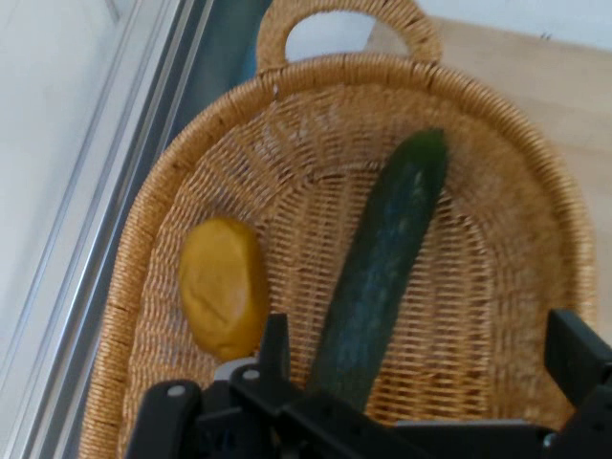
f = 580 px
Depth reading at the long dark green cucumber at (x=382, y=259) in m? The z-distance from the camera to the long dark green cucumber at (x=382, y=259) is 0.33 m.
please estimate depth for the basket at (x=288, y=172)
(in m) The basket at (x=288, y=172) has a depth from the camera of 0.41 m.
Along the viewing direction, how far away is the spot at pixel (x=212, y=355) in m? In camera coordinates, the spot at pixel (x=212, y=355) has a depth of 0.36 m.
